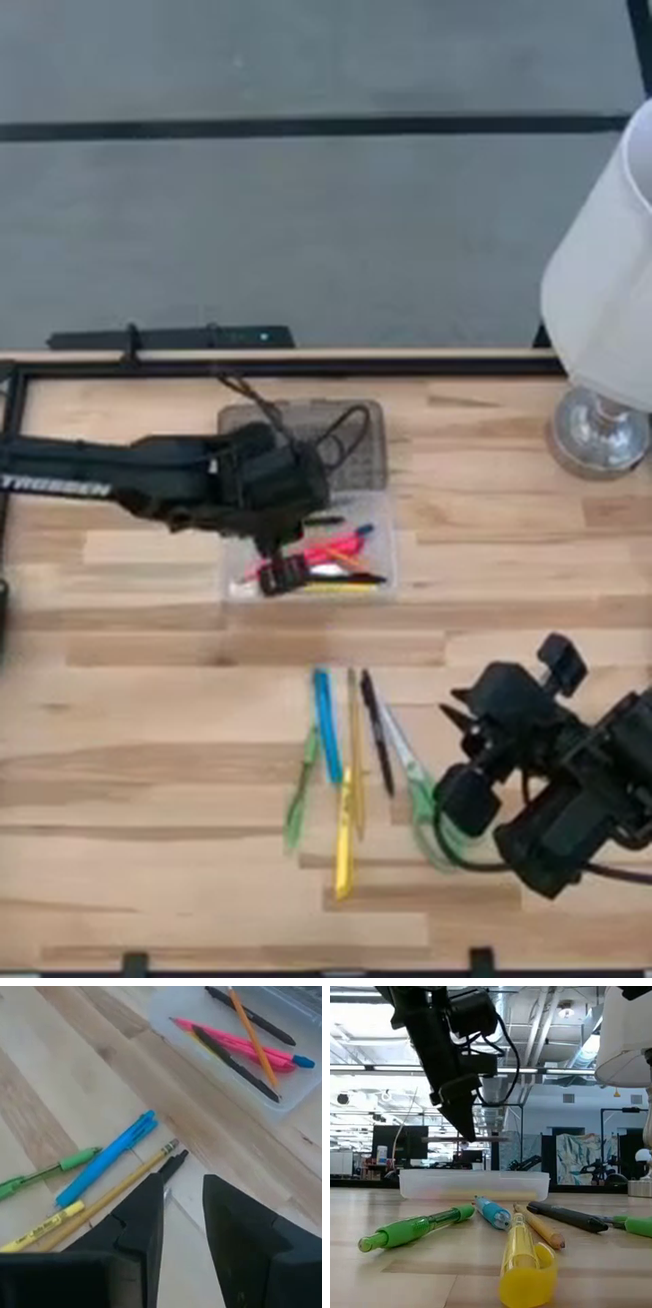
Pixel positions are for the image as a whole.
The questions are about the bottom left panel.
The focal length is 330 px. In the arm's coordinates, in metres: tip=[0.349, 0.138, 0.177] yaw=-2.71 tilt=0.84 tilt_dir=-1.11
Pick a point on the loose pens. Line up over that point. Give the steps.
Loose pens: at (98, 1165)
Going straight down, the gripper lands at: (170, 1255)
Offset right in the image ≈ -0.069 m
Offset up in the image ≈ 0.082 m
Image right, in the arm's axes = (cos(yaw), sin(yaw)) = (cos(-2.71), sin(-2.71)) = (-0.908, -0.418)
Image up, in the arm's axes = (-sin(yaw), cos(yaw)) = (0.418, -0.908)
Move = offset right × image right + offset up × image up = -0.069 × (-0.908, -0.418) + 0.082 × (0.418, -0.908) = (0.097, -0.046) m
Target = tip + move = (0.349, 0.138) + (0.097, -0.046) = (0.446, 0.092) m
Length of the move = √(0.097² + (-0.046)²) = 0.107 m
Already lined up (within 0.02 m)? 0.107 ≥ 0.02, so no
